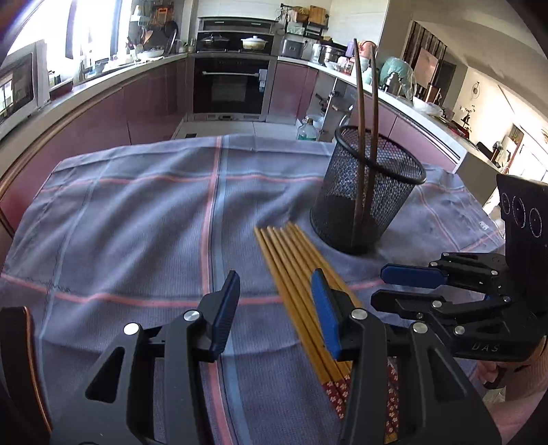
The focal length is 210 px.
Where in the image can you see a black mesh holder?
[366, 195]

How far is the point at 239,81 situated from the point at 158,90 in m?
1.048

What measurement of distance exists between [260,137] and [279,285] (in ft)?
0.758

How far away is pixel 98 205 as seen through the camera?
167 mm

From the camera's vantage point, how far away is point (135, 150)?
238 mm

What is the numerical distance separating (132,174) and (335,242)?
24.2 cm

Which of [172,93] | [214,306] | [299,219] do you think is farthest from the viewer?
[172,93]

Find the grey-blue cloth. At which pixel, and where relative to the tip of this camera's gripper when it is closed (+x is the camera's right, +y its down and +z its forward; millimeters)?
(137, 219), offset (-132, -36, 40)

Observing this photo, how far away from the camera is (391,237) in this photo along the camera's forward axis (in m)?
0.218

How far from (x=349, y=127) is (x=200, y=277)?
7.09 inches

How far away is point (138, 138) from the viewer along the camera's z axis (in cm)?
86.7

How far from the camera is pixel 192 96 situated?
5.882 feet

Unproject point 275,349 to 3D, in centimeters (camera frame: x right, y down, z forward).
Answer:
(0.0, 8.6, 12.3)

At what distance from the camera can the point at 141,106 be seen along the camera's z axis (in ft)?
2.711

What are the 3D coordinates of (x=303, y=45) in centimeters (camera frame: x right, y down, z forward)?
(29.2, -187.2, 164.5)

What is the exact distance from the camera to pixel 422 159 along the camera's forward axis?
27.60 inches

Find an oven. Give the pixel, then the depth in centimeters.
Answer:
[233,86], 182.5 centimeters

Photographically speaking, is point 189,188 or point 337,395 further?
point 189,188

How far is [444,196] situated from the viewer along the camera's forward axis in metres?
0.321

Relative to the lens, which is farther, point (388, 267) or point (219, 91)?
point (219, 91)
